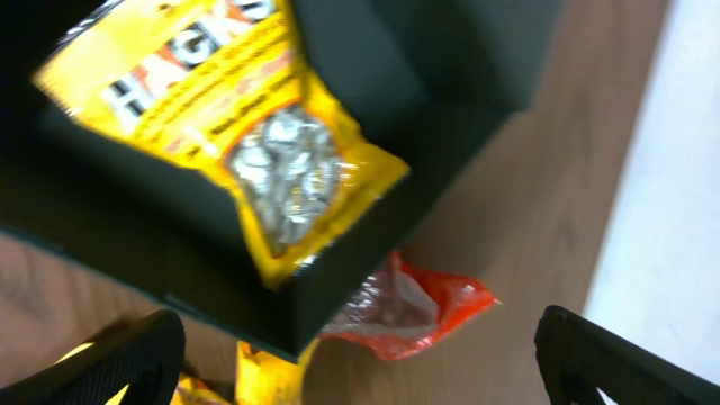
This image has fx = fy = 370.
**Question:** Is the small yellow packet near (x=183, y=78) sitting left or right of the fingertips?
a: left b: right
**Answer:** a

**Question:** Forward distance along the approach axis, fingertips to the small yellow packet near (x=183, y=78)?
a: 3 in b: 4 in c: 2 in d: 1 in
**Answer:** b

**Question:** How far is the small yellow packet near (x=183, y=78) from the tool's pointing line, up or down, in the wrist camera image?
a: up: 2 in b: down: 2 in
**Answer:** a

